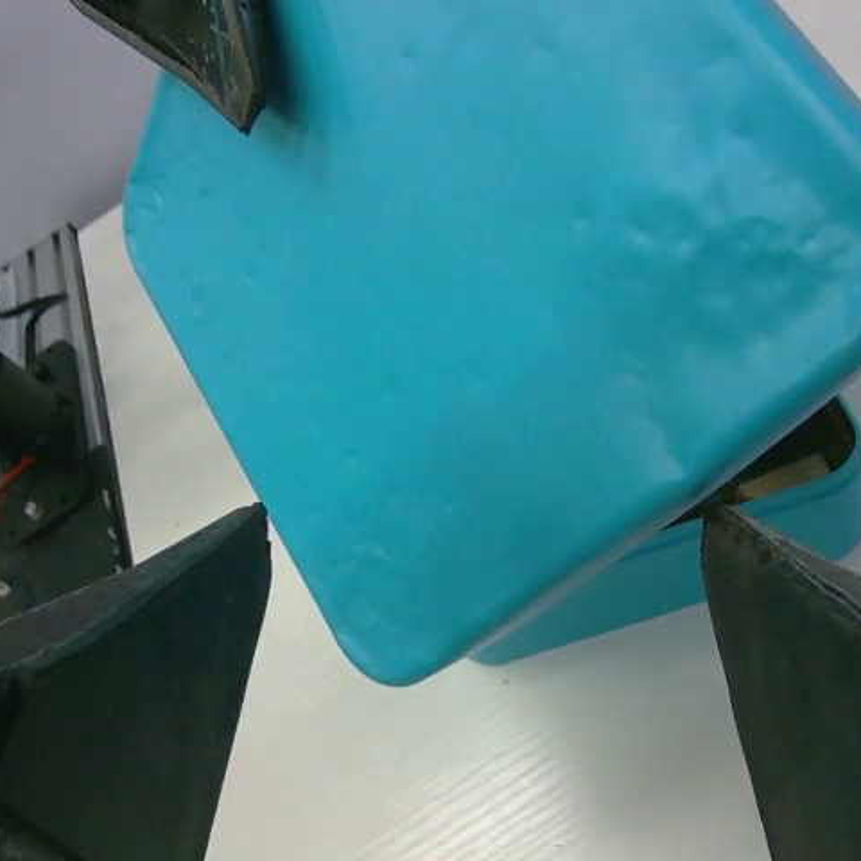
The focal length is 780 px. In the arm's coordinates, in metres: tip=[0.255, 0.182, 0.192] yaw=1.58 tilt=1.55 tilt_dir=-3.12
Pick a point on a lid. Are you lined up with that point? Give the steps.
Lid: pixel (544, 255)
Going straight down, the gripper lands at: (526, 579)
Offset right in the picture: about 0.021 m
Offset up in the picture: about 0.042 m
Picture right, in the arm's axes = (cos(yaw), sin(yaw)) = (cos(1.58), sin(1.58)) = (-0.009, 1.000)
Picture up, in the arm's axes = (-sin(yaw), cos(yaw)) = (-1.000, -0.009)
Move = offset right * picture right + offset up * picture up = 0.021 * (-0.009, 1.000) + 0.042 * (-1.000, -0.009) = (-0.042, 0.021) m
Target = tip + move = (0.255, 0.182) + (-0.042, 0.021) = (0.213, 0.203) m
Distance to move = sqrt((-0.042)^2 + 0.021^2) = 0.047 m
Lined up (within 0.02 m)? 0.047 >= 0.02, so no
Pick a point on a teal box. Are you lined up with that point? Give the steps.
Teal box: pixel (644, 587)
Going straight down, the gripper lands at: (526, 579)
Offset right in the picture: about 0.007 m
Offset up in the picture: about 0.057 m
Picture right, in the arm's axes = (cos(yaw), sin(yaw)) = (cos(1.58), sin(1.58)) = (-0.009, 1.000)
Picture up, in the arm's axes = (-sin(yaw), cos(yaw)) = (-1.000, -0.009)
Move = offset right * picture right + offset up * picture up = 0.007 * (-0.009, 1.000) + 0.057 * (-1.000, -0.009) = (-0.057, 0.006) m
Target = tip + move = (0.255, 0.182) + (-0.057, 0.006) = (0.198, 0.188) m
Distance to move = sqrt((-0.057)^2 + 0.006^2) = 0.057 m
Lined up (within 0.02 m)? 0.057 >= 0.02, so no
